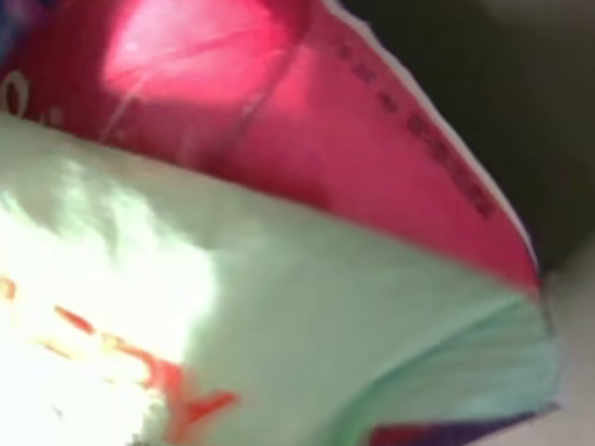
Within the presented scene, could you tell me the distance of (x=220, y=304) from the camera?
0.262 ft

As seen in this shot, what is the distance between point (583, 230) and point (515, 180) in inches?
0.62

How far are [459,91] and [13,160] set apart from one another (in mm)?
83

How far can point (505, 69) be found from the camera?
0.423 feet

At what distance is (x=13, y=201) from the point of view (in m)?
0.080

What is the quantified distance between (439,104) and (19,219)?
0.271 ft

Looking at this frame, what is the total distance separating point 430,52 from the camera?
0.130m

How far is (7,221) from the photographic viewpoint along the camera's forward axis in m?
0.080

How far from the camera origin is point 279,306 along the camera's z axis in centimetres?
8.2

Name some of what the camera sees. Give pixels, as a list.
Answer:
- pink packet (279, 71)
- pale green packet (137, 337)

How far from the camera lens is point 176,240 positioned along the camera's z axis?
8.1 centimetres

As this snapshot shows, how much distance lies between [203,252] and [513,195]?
0.076m

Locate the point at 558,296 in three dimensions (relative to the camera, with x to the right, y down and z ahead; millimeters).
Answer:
(50, 15, 140)

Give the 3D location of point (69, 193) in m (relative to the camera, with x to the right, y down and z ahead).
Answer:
(-0.029, -0.004, 0.081)

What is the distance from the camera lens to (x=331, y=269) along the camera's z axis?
0.084 m
